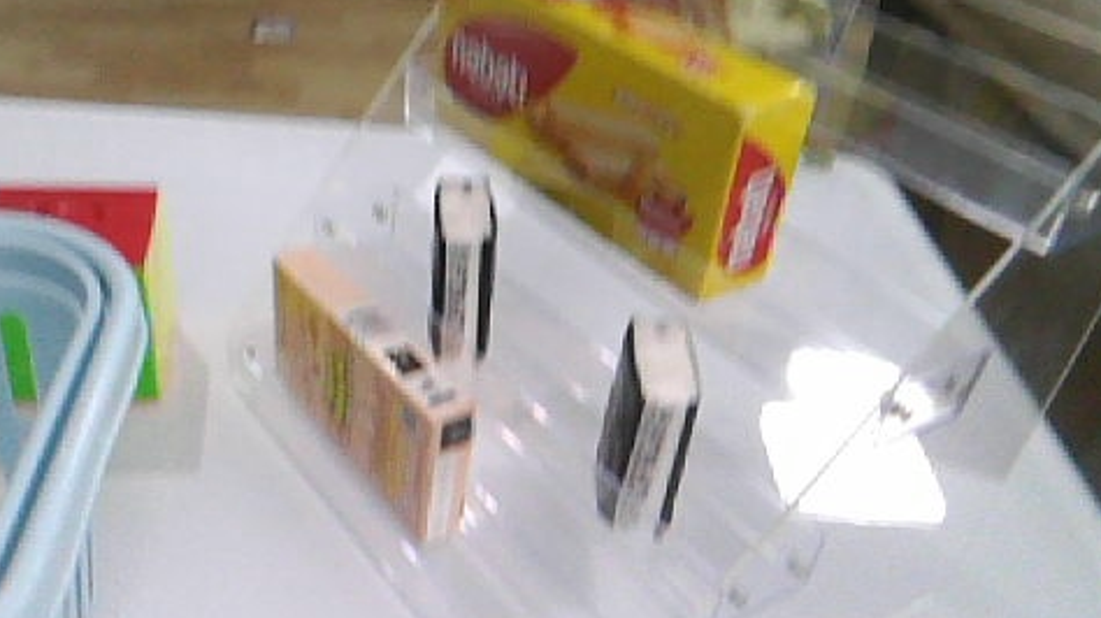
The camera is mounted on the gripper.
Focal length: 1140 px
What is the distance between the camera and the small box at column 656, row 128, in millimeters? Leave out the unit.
447
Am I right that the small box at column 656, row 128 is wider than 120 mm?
No.
